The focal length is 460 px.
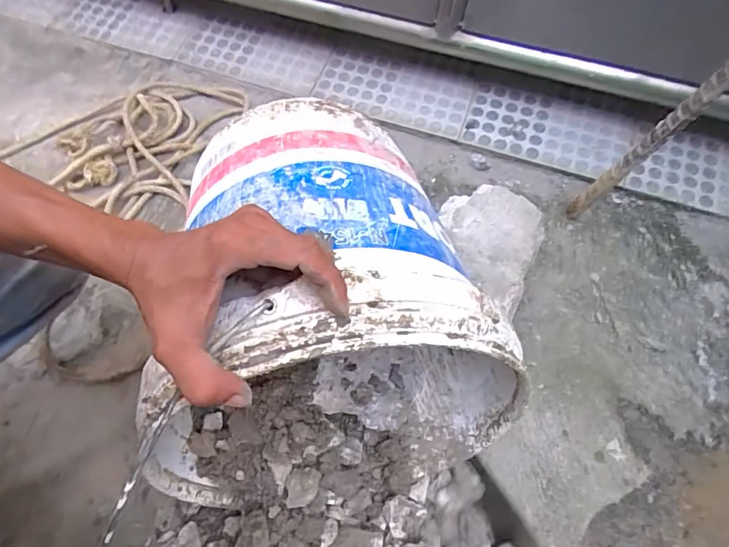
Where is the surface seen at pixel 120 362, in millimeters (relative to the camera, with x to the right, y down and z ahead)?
(-300, 109, 570)

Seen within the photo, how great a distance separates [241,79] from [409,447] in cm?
77.9

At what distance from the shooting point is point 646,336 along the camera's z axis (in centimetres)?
63.9

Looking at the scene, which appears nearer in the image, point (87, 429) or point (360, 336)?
point (360, 336)

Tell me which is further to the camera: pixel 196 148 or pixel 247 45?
pixel 247 45

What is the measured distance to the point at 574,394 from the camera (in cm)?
58.8

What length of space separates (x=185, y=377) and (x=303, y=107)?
31.7 cm

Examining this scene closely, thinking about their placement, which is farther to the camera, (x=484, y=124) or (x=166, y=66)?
(x=166, y=66)

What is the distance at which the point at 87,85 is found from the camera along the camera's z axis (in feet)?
3.015

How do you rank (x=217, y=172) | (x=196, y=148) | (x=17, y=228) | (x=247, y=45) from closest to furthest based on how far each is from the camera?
(x=17, y=228) → (x=217, y=172) → (x=196, y=148) → (x=247, y=45)

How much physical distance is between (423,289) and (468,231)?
32.3 cm

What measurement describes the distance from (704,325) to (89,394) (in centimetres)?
80.8

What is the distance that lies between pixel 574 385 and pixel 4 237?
60.1 centimetres

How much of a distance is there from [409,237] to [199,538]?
0.375 m

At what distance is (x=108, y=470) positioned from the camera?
508 millimetres

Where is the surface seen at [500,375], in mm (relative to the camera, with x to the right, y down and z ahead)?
(123, 92, 420)

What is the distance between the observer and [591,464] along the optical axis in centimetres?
54.1

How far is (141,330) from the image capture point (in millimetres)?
599

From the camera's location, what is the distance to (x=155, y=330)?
256 millimetres

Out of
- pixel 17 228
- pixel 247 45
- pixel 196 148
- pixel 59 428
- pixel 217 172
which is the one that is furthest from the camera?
pixel 247 45

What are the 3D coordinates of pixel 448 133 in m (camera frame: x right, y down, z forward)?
(0.154, -0.257, 0.853)

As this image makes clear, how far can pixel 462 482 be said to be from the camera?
0.474 m

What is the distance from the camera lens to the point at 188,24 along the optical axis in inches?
39.64
